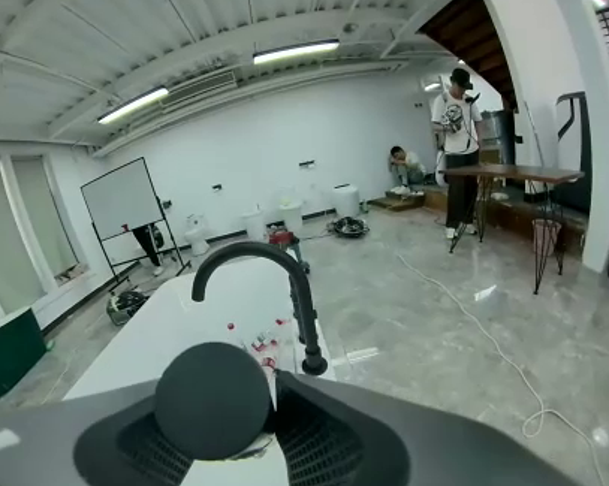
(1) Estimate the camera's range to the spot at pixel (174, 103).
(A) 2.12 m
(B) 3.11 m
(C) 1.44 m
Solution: B
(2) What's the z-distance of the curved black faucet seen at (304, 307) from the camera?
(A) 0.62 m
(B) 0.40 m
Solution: B
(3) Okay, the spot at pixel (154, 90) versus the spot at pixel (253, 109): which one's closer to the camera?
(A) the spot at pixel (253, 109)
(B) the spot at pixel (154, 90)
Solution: B
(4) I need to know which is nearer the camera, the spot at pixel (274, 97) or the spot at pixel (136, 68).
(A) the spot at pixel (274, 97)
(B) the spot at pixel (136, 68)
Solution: B
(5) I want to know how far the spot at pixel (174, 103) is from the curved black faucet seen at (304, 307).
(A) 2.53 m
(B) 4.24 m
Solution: B
